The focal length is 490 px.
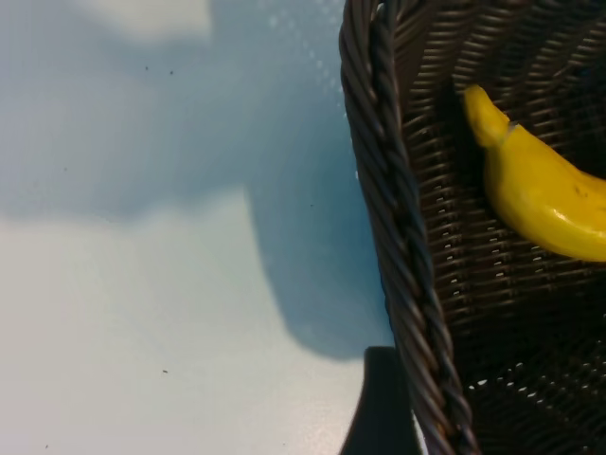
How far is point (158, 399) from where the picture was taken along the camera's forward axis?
0.479 feet

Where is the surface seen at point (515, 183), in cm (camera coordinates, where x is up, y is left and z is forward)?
(0.9, -6.2, 14.7)

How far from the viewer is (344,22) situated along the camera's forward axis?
4.48 inches

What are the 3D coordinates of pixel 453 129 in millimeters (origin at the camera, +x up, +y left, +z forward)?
(28, -46, 158)

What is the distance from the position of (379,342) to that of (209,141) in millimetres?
86

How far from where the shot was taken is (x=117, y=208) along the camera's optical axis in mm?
140

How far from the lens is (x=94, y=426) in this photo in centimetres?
14.2

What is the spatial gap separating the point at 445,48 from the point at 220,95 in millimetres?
66

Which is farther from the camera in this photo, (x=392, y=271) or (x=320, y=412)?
(x=320, y=412)

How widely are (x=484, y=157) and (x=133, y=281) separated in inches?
4.49

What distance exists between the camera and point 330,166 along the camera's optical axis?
0.157 m

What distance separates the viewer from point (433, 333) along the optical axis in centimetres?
11.6

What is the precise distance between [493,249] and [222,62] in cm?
10.5

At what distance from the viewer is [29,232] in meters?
0.134

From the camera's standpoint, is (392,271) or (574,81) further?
(574,81)

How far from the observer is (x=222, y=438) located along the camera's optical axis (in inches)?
5.98

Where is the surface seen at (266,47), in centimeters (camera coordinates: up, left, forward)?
(5.1, 1.3, 14.9)

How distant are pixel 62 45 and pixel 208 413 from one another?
4.48 inches

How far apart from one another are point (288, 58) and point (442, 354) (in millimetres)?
96

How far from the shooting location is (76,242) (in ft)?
0.451
